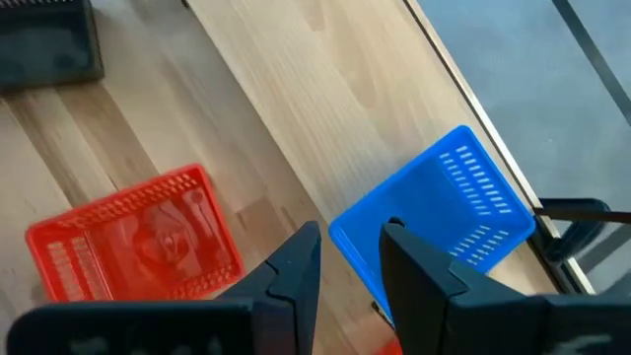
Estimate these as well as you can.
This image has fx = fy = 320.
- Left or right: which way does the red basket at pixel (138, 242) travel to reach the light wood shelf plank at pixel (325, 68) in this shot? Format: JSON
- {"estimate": "right"}
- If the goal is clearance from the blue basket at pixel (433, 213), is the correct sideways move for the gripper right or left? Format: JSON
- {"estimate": "left"}
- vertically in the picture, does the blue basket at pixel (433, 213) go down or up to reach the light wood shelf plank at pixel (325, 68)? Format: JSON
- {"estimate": "up"}
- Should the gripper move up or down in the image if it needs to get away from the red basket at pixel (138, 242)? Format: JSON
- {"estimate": "up"}
